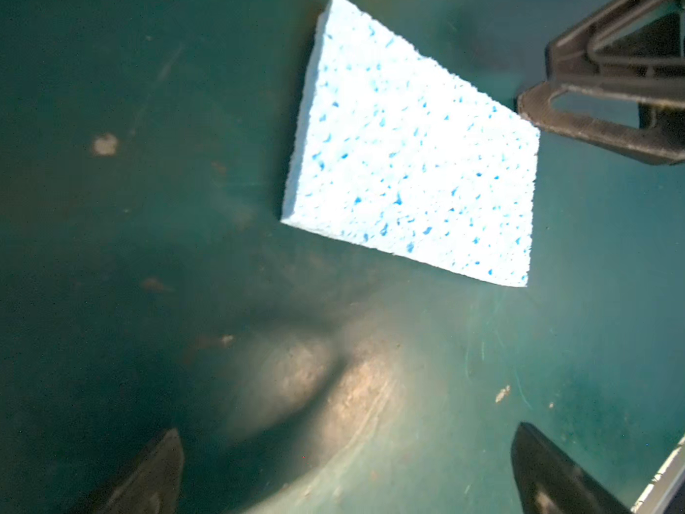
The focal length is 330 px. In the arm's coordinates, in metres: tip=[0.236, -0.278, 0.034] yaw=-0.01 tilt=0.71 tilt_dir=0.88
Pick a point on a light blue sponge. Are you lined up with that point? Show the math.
Light blue sponge: pixel (413, 164)
Spot straight below the gripper: (307, 399)
Offset right in the image ≈ 0.037 m
Offset up in the image ≈ 0.080 m
Image right, in the arm's axes = (cos(yaw), sin(yaw)) = (cos(-0.01), sin(-0.01)) = (1.000, -0.010)
Image up, in the arm's axes = (-sin(yaw), cos(yaw)) = (0.010, 1.000)
Move = offset right × image right + offset up × image up = 0.037 × (1.000, -0.010) + 0.080 × (0.010, 1.000) = (0.038, 0.080) m
Target = tip + move = (0.236, -0.278) + (0.038, 0.080) = (0.274, -0.198) m
Length of the move = √(0.038² + 0.080²) = 0.089 m
Lined up (within 0.02 m)? 0.089 ≥ 0.02, so no
